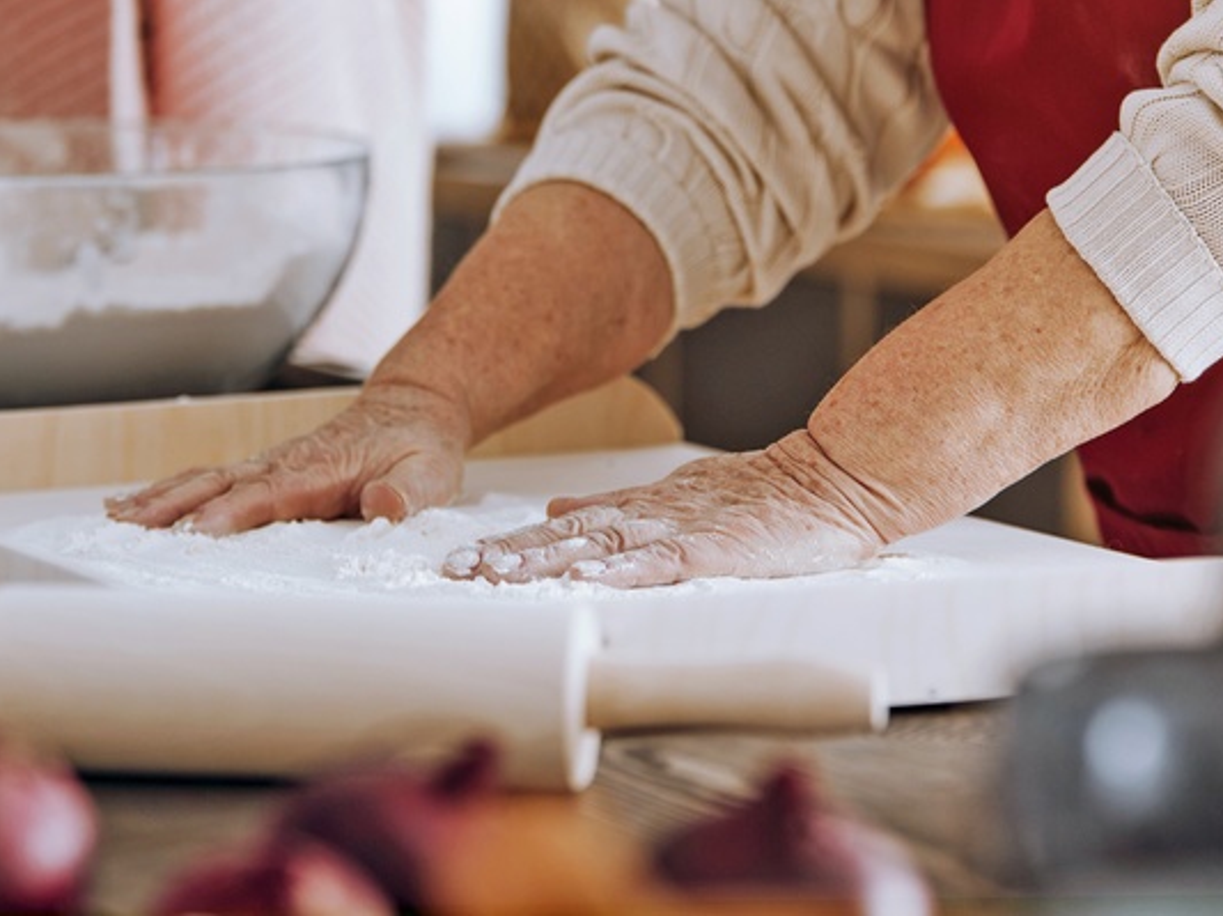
nearest to cam (the white rolling pin at (283, 678)|the glass mixing bowl at (63, 255)): white rolling pin
the ribbed cuff at (650, 200) distance from the white rolling pin at (283, 678) (m): 0.73
the white pastry board at (863, 620) depth from viewpoint (m): 1.34
the ribbed cuff at (650, 200) depth estimate (m): 1.90
